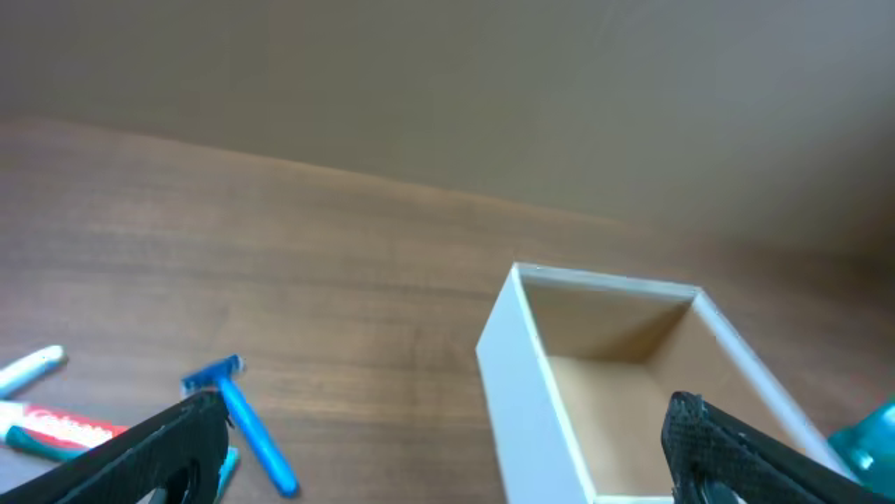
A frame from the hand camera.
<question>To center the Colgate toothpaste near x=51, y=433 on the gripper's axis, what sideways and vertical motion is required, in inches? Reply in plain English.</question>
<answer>In the end effector's frame, pointing the fingers straight at the Colgate toothpaste near x=51, y=433 calls for a shift of 9.2 inches left and 5.5 inches down.</answer>
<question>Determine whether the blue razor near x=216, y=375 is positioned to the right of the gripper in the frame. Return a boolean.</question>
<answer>false</answer>
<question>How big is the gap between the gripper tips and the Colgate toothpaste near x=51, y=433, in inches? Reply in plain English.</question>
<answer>The separation between the fingertips and the Colgate toothpaste near x=51, y=433 measures 11.7 inches.</answer>
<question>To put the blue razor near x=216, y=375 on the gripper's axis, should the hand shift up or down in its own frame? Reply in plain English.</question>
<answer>In the gripper frame, pointing straight at the blue razor near x=216, y=375 requires the gripper to move down.</answer>
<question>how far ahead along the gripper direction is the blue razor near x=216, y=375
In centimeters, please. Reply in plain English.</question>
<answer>Along the tool axis, the blue razor near x=216, y=375 sits beyond the tool tip by 18.1 centimeters.</answer>
